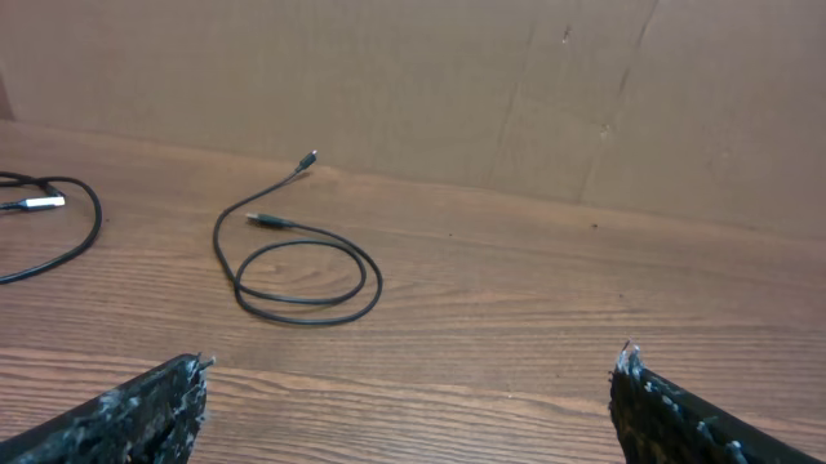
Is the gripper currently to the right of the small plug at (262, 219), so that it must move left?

Yes

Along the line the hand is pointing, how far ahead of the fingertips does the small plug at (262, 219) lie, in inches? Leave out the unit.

13.2

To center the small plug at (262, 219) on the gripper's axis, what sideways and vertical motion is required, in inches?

left by 6.3 / down by 4.4

